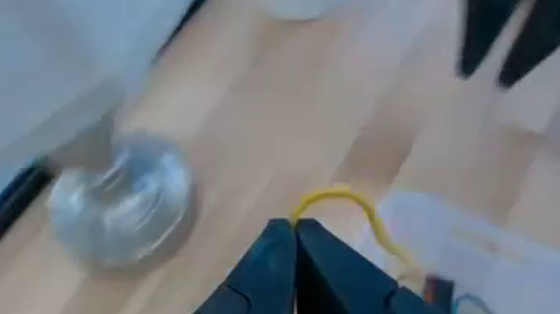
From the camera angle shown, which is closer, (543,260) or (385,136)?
(543,260)

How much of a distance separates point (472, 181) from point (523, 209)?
0.044 m

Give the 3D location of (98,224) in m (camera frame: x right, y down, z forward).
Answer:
(-0.149, 0.056, 0.400)

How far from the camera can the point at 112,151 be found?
1.218 ft

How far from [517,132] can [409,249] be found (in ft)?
0.497

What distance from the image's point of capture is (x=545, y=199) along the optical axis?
429 mm

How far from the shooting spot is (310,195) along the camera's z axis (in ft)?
1.464

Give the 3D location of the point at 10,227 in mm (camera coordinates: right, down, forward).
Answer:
(-255, 67, 451)

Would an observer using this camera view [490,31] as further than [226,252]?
No

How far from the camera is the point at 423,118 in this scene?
1.582ft

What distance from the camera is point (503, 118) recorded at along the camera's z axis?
1.559 feet

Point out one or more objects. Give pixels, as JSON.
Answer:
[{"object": "yellow rubber band", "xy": [377, 226]}]

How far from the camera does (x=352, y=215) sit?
0.433m

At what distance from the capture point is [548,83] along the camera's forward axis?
492 mm

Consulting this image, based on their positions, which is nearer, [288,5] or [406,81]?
[406,81]

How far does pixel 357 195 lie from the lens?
0.443 m

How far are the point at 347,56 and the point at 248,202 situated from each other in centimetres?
19.4

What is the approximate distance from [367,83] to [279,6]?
0.451 ft
